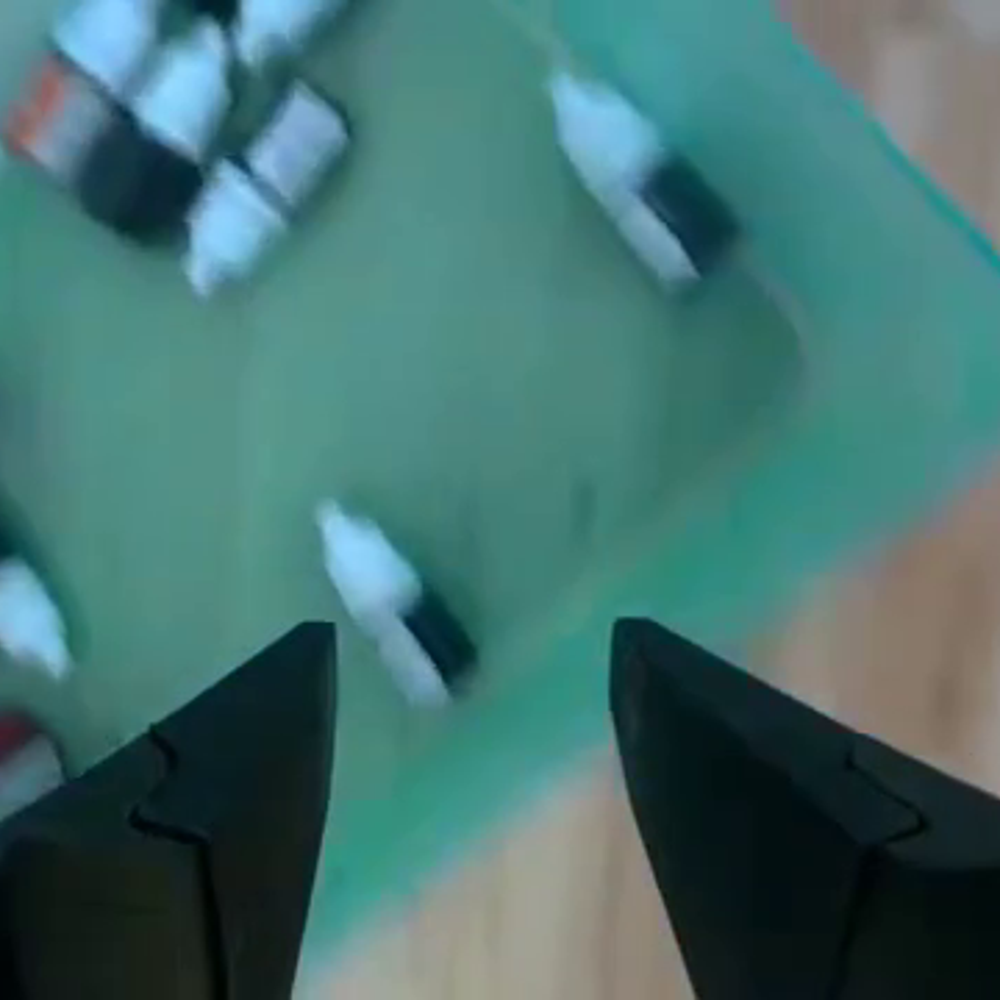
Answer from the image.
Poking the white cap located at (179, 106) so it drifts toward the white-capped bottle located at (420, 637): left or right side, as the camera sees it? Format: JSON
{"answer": "left"}

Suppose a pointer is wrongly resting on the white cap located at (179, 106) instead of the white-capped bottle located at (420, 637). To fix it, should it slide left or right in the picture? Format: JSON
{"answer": "right"}

